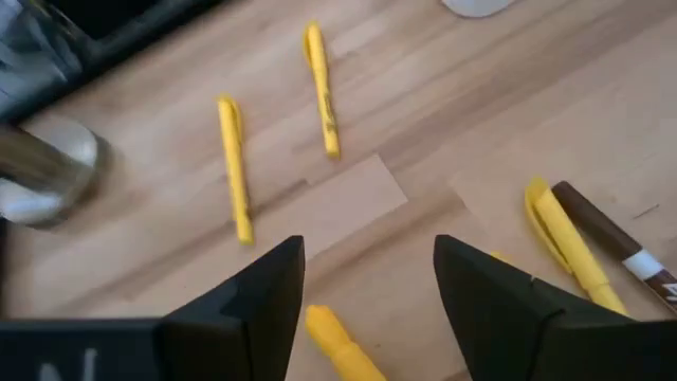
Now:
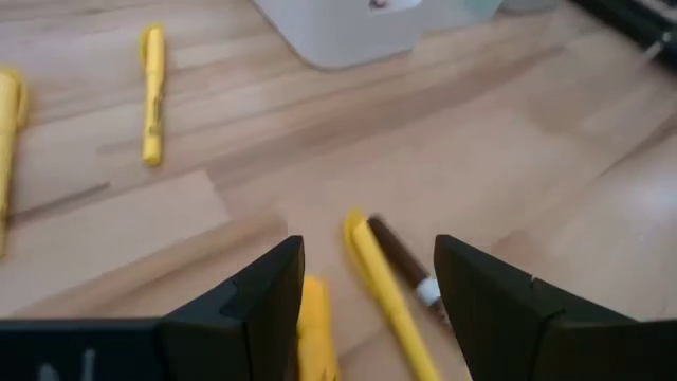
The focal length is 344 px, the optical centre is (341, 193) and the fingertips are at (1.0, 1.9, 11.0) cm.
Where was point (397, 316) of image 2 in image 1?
[596, 292]
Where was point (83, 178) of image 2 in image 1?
[286, 177]
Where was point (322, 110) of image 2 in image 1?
[485, 66]
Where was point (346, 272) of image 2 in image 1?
[534, 246]
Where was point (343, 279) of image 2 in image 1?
[529, 254]
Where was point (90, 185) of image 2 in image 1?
[292, 183]
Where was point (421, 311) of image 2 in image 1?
[630, 286]
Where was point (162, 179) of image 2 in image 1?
[345, 168]
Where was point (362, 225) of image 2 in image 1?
[545, 196]
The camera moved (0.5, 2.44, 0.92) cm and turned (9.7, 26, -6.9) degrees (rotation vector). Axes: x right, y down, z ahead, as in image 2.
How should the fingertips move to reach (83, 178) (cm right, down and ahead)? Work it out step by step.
In image 1: (286, 177)
Lens distortion: small
Corrected for the turn = (286, 177) rotated by (-9.7, -26, 6.9) degrees = (98, 220)
Parallax in y = 220 - 178 = 42 px
Pixels from centre = 220 - 193 = 27 px
Depth = (focal length * move down - pixels from centre * move ahead) / parallax = (344 * 2.44 - 27 * 0.92) / 42 = (839.36 - 24.84) / 42 = 814.52 / 42 = 19.4 cm
Right of the camera ≈ -14.8 cm
Down from the camera ≈ -0.9 cm
Offset = (right, down, depth) - fingertips = (-14.8, -0.9, 19.4) - (1.0, 1.9, 11.0) = (-15.8, -2.8, 8.4) cm
Would the fingertips close on that exact spot? no
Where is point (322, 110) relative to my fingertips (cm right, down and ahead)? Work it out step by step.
In image 1: (485, 66)
Lens distortion: small
Corrected for the turn = (485, 66) rotated by (-9.7, -26, 6.9) degrees = (328, 144)
Parallax in y = 144 - 110 = 34 px
Pixels from centre = 144 - 193 = -49 px
Depth = (focal length * move down - pixels from centre * move ahead) / parallax = (344 * 2.44 - (-49) * 0.92) / 34 = (839.36 - (-45.08)) / 34 = 884.44 / 34 = 26.0 cm
Right of the camera = (x - centre x) * depth / focal length = (322 - 341) * 26.0 / 344 = -1.4 cm
Down from the camera = (y - centre y) * depth / focal length = (110 - 193) * 26.0 / 344 = -6.3 cm
Offset = (right, down, depth) - fingertips = (-1.4, -6.3, 26.0) - (1.0, 1.9, 11.0) = (-2.4, -8.2, 15.0) cm
Would the fingertips close on that exact spot? no
